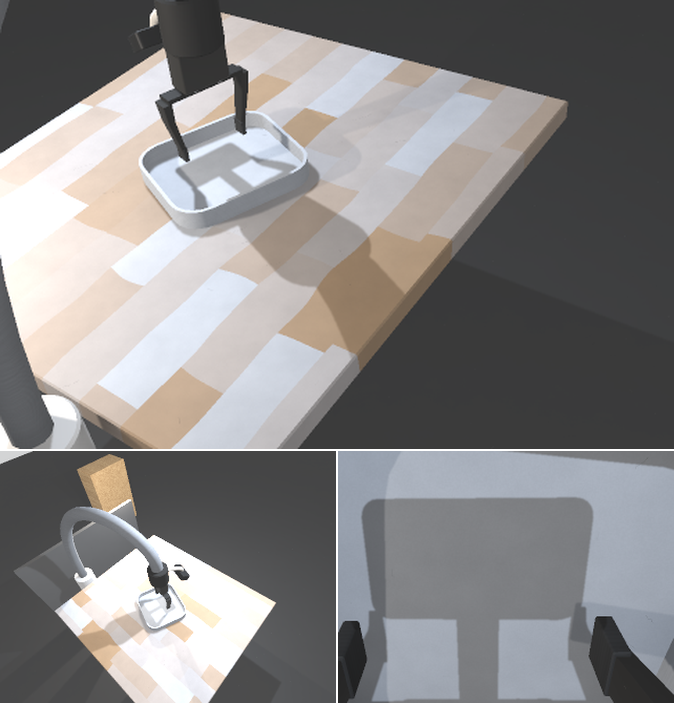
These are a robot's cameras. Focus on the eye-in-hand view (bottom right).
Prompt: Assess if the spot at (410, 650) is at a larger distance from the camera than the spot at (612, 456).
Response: Yep.

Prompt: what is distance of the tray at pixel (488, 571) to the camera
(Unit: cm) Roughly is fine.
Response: I'd estimate 16 cm.

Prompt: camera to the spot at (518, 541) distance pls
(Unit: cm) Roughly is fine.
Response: It's roughly 16 cm from the lens.

